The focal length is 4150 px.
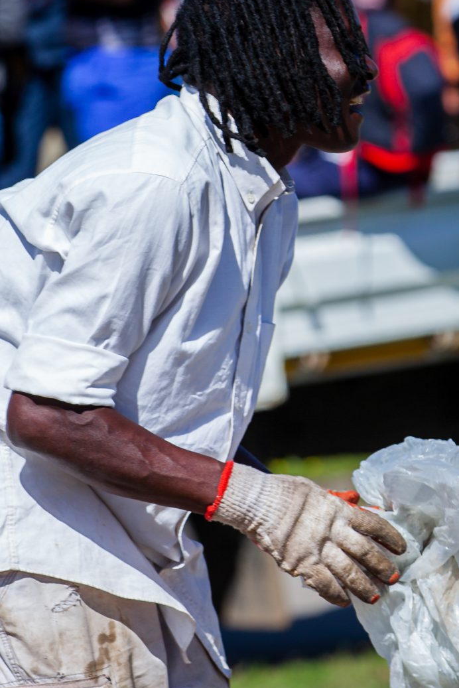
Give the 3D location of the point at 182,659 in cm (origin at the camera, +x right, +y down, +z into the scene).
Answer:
(-7, 48, 626)

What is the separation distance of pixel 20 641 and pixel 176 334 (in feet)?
1.59

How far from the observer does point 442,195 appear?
14599mm

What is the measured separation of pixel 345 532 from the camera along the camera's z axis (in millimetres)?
5854

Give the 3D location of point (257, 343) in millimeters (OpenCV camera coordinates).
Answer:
(42, -1, 6189)

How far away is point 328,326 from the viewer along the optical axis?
14.2 m

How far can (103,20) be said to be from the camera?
528 inches

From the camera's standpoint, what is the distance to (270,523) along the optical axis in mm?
5774

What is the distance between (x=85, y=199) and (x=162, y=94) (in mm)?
7440

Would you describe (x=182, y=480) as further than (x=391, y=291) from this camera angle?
No

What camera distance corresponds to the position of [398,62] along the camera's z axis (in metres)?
13.6

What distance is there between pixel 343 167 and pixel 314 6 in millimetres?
8088

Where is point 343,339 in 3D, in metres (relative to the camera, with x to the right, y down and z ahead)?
(0.39, -0.02, 14.25)

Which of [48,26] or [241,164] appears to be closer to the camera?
[241,164]

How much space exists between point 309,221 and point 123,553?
807cm

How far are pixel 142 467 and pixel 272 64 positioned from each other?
66cm

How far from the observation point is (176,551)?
6.14 m

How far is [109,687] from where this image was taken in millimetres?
5872

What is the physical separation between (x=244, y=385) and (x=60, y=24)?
758 centimetres

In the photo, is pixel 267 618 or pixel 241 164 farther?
pixel 267 618

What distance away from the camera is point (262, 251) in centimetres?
622
